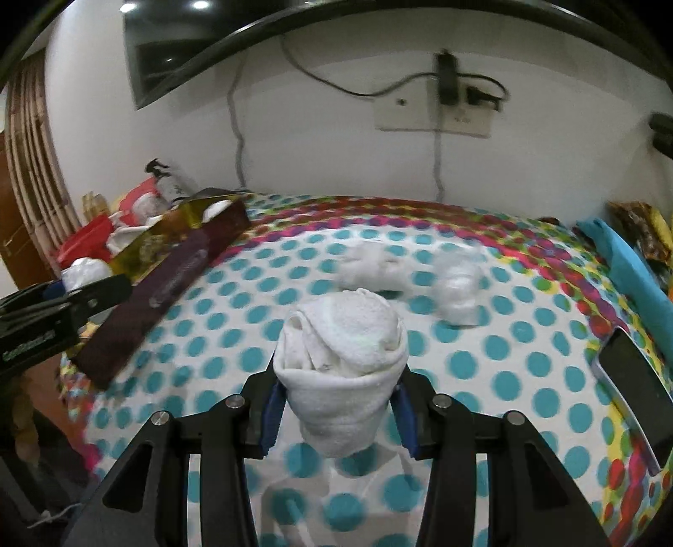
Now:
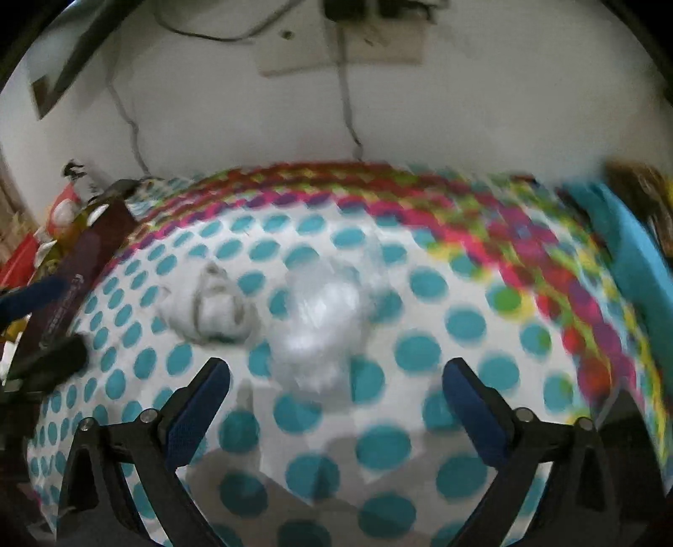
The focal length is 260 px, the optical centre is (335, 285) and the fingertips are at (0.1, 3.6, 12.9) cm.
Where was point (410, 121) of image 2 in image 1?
[478, 178]
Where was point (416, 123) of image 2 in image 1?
[481, 179]
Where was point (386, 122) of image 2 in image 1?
[462, 177]
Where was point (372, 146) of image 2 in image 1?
[450, 193]
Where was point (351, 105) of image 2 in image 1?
[440, 162]
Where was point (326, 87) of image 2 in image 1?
[425, 146]
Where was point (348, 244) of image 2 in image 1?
[452, 251]
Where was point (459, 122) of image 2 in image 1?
[509, 180]
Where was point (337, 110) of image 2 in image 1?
[430, 164]
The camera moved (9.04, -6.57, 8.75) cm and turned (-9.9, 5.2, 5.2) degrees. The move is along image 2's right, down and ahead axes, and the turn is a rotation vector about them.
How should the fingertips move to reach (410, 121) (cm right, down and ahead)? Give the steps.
Match in image 1: (478, 178)
Lens distortion: too large to triangulate
Depth ~ 21.6 cm
Right of the camera ~ 7.6 cm
Down from the camera ~ -16.6 cm
From the fingertips = (right, down, depth) - fingertips = (7.6, -16.6, 21.6) - (0.1, 3.6, 12.9) = (7.5, -20.2, 8.7) cm
Between the fingers? no
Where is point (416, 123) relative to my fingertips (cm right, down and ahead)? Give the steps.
Match in image 1: (481, 179)
Lens distortion: too large to triangulate
Depth ~ 21.6 cm
Right of the camera ~ 8.1 cm
Down from the camera ~ -16.5 cm
From the fingertips = (right, down, depth) - fingertips = (8.1, -16.5, 21.6) - (0.1, 3.6, 12.9) = (8.0, -20.1, 8.7) cm
Between the fingers? no
